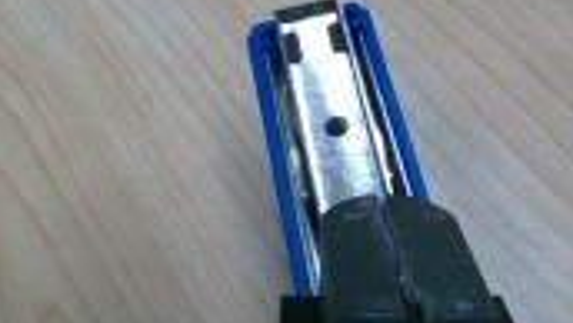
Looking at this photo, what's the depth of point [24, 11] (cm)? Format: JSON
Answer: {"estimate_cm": 22.3}
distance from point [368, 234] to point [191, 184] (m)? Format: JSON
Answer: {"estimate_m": 0.089}
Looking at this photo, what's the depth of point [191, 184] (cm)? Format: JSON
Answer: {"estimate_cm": 17.4}
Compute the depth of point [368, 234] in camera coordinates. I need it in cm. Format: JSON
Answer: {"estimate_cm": 9.2}
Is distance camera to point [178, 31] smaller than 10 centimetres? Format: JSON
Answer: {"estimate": false}
